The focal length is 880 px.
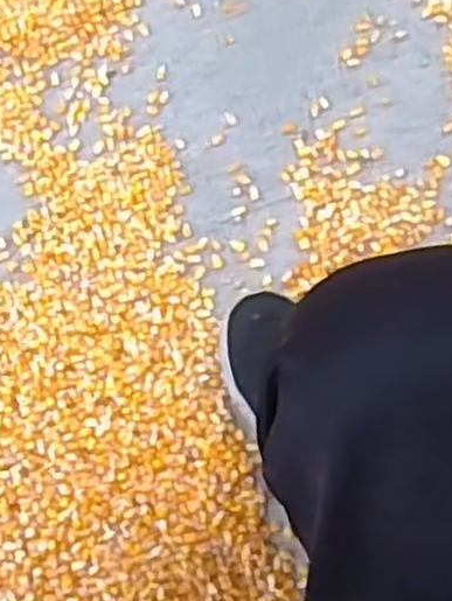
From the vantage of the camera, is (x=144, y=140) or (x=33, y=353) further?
(x=144, y=140)

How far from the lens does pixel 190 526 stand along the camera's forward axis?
70.4 cm

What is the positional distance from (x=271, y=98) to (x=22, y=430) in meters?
0.380

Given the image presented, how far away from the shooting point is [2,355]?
735mm

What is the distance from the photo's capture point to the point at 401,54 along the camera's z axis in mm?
856

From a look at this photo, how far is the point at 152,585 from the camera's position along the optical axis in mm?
678

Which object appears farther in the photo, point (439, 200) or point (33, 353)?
point (439, 200)

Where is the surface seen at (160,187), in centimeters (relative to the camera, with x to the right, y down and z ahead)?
(-6.0, -10.1, 80.0)

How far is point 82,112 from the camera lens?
821mm

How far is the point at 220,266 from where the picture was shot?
784 mm

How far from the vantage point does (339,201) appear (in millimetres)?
805

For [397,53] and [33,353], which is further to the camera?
[397,53]

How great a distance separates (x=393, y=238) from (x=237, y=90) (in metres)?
0.199

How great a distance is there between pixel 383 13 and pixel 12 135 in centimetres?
36.7

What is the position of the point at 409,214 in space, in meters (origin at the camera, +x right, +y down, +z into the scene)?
(0.160, -0.075, 0.806)

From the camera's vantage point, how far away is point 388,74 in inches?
33.38

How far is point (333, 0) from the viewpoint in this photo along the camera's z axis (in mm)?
872

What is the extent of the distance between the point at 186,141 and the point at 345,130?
0.474ft

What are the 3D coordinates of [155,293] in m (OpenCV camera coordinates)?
(-0.062, -0.006, 0.770)

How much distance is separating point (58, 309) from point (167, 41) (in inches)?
11.05

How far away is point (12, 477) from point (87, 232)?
230mm
